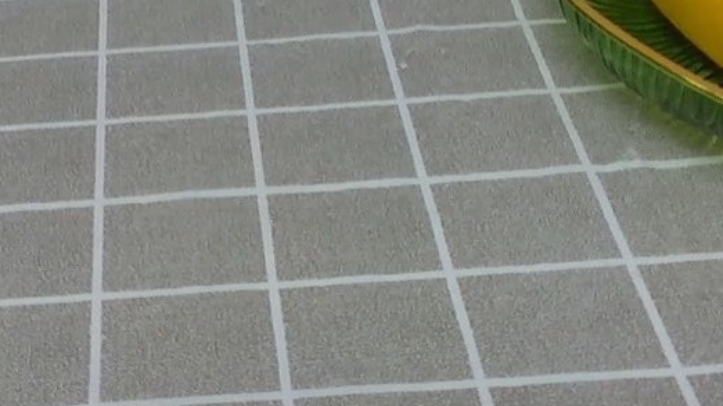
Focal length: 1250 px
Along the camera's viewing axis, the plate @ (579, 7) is 380 mm out.
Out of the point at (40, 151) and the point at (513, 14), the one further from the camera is the point at (513, 14).
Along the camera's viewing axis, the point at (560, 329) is 331 mm out.
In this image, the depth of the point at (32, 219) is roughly 353 mm.
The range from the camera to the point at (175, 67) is 415 mm.
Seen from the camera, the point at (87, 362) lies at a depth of 312 mm.
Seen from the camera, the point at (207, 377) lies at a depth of 310 mm.
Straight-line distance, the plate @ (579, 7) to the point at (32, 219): 171 mm.
